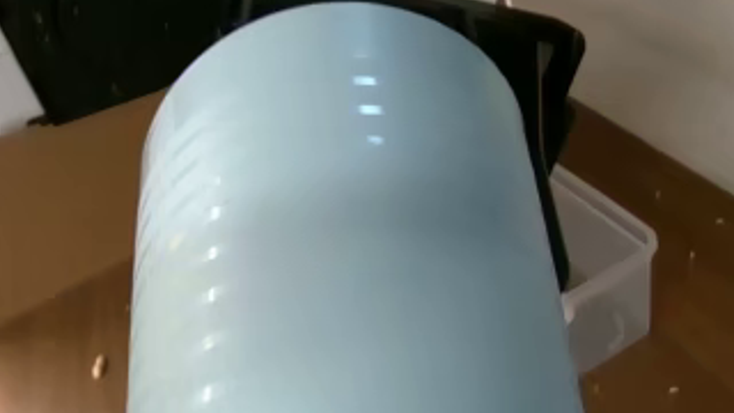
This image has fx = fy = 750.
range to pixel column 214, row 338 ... 3.4 inches
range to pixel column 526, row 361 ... 3.5 inches
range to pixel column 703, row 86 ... 27.0 inches
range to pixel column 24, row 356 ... 33.3 inches
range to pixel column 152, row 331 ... 3.7 inches
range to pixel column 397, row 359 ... 3.2 inches
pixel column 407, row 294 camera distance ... 3.4 inches
